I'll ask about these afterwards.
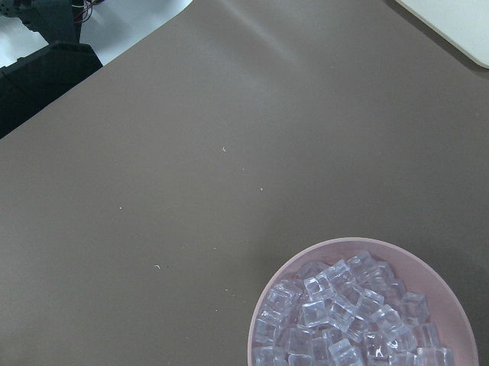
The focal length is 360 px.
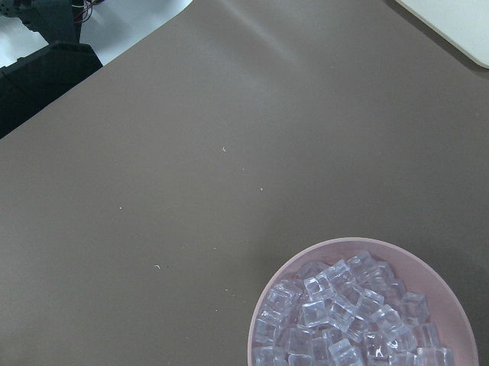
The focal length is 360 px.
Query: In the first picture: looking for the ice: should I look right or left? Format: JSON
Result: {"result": "right"}
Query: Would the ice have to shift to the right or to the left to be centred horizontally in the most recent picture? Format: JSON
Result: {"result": "left"}
